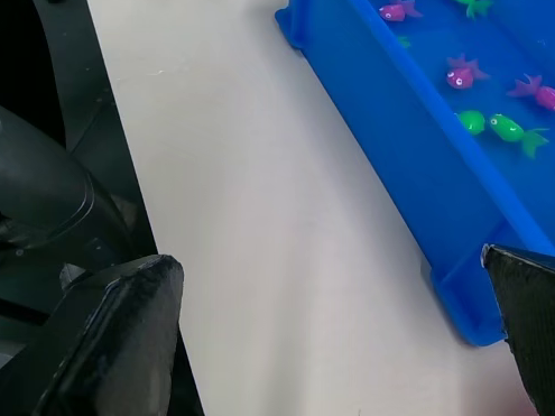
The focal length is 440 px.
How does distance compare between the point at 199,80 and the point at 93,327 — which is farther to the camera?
the point at 199,80

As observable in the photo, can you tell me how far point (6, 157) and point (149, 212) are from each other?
0.214m

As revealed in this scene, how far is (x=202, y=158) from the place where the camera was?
11.37 inches

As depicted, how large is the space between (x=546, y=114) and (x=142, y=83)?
0.294m

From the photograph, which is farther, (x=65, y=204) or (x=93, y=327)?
(x=65, y=204)

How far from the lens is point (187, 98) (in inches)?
12.48

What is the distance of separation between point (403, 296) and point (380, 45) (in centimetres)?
13.8

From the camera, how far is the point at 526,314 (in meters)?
0.081

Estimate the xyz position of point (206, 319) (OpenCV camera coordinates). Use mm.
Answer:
(-37, 59, 233)

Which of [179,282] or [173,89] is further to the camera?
[173,89]

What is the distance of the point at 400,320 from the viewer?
0.780 feet

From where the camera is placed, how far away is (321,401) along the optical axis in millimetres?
215

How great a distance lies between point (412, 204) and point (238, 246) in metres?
0.105

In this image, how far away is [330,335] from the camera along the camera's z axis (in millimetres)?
232

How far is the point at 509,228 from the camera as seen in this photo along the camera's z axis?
0.180 m

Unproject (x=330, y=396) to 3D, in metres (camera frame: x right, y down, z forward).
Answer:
(0.026, 0.094, 0.217)

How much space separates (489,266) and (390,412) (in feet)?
0.478

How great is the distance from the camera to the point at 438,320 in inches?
9.39

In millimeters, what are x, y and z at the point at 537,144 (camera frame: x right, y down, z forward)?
(180, -44, 294)

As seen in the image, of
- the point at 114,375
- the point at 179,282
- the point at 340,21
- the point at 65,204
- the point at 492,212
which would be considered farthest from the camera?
the point at 65,204

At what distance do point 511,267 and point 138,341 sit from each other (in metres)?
0.073

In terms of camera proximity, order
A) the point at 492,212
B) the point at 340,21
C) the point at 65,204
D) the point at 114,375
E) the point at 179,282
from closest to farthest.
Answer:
the point at 114,375
the point at 179,282
the point at 492,212
the point at 340,21
the point at 65,204

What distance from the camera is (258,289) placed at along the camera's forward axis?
24.3 cm
